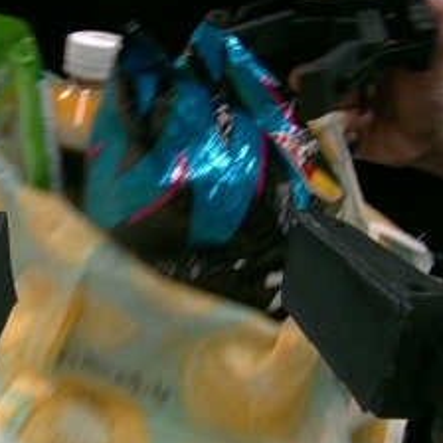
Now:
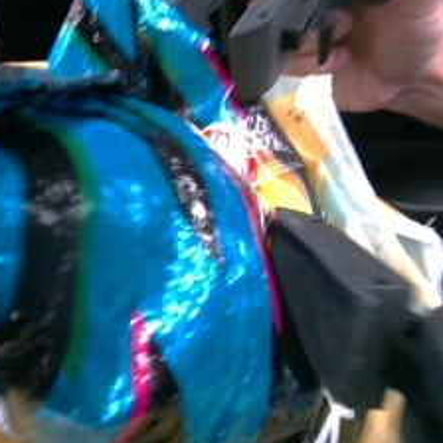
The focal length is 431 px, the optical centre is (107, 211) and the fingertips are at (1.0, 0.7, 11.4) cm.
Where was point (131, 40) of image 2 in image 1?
[218, 71]
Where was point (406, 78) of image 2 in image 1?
[428, 138]
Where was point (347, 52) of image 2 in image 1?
[372, 113]
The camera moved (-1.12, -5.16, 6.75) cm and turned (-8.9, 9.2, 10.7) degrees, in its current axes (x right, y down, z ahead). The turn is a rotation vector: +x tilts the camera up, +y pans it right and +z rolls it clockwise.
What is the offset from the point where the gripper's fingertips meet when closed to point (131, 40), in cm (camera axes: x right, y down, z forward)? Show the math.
Same point in image 1: (218, 71)
Lens distortion: small
With the camera's turn undone = (218, 71) rotated by (8.9, -9.2, -10.7) degrees = (117, -16)
Shift in y = -16 - 40 = -56 px
Pixels from centre = -16 - 211 = -227 px
Depth = (focal length * move down - pixels from centre * move ahead) / shift = (431 * (-5.16) - (-227) * 6.75) / (-56) = (-2223.96 - (-1532.25)) / (-56) = -691.71 / (-56) = 12.4 cm
Right of the camera = (x - centre x) * depth / focal length = (131 - 107) * 12.4 / 431 = 0.7 cm
Down from the camera = (y - centre y) * depth / focal length = (40 - 211) * 12.4 / 431 = -4.9 cm
Offset = (right, down, depth) - fingertips = (0.7, -4.9, 12.4) - (1.0, 0.7, 11.4) = (-0.3, -5.6, 1.0) cm
Would closing now pinch that exact spot? no
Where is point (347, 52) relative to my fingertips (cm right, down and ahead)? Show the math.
Same point in image 1: (372, 113)
Lens distortion: small
With the camera's turn undone = (372, 113) rotated by (8.9, -9.2, -10.7) degrees = (269, 9)
Shift in x = 269 - 347 = -78 px
Pixels from centre = 269 - 107 = 162 px
Depth = (focal length * move right - pixels from centre * move ahead) / shift = (431 * (-1.12) - 162 * 6.75) / (-78) = (-482.72 - 1093.5) / (-78) = -1576.22 / (-78) = 20.2 cm
Right of the camera = (x - centre x) * depth / focal length = (347 - 107) * 20.2 / 431 = 11.2 cm
Down from the camera = (y - centre y) * depth / focal length = (52 - 211) * 20.2 / 431 = -7.5 cm
Offset = (right, down, depth) - fingertips = (11.2, -7.5, 20.2) - (1.0, 0.7, 11.4) = (10.2, -8.2, 8.8) cm
Would closing now pinch that exact spot? no
